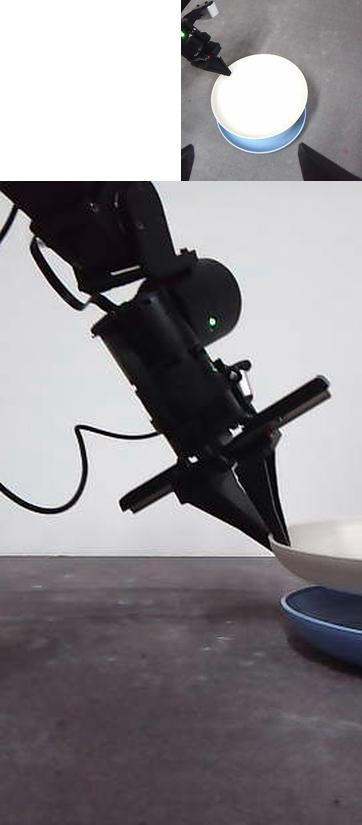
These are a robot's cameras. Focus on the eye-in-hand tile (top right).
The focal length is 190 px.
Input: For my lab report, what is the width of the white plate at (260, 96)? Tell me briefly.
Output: About 20.2 centimetres across.
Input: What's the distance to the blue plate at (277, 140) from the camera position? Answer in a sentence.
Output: The camera is 40.9 centimetres from the blue plate at (277, 140).
